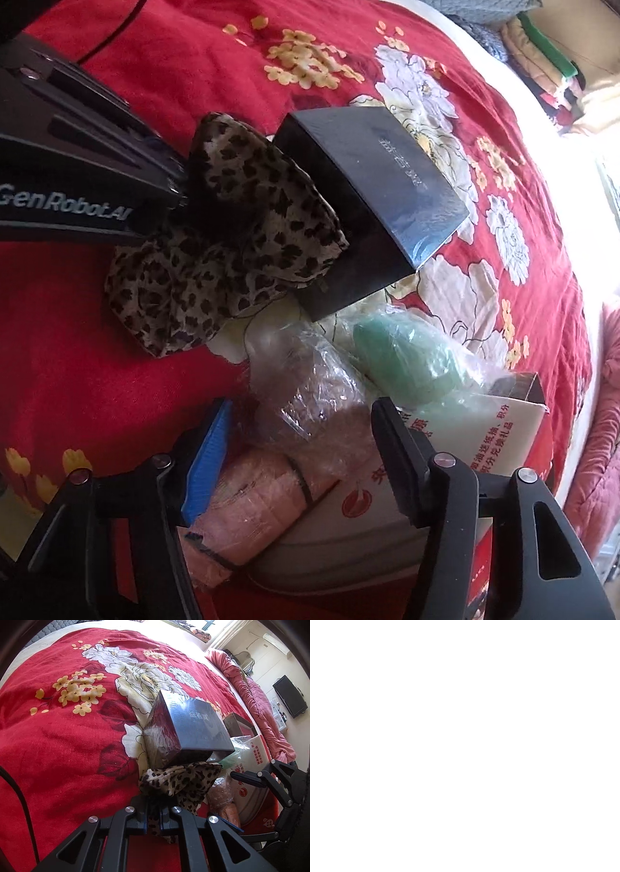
please estimate depth for the carton at (254, 756)
Answer in inches. Answer in JSON. -> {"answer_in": 5.5}
If you stretched a string from the red floral bedspread at (68, 736) straight to the black box at (186, 729), how long would it be (inches)? Answer in JSON. -> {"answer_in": 4.5}
I need to know if the black box at (186, 729) is closer than 8 inches to the camera. Answer in JSON. -> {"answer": true}
Could you work out the distance between the spot at (59, 811) and the carton at (254, 756) (inches)? Answer in JSON. -> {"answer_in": 10.2}
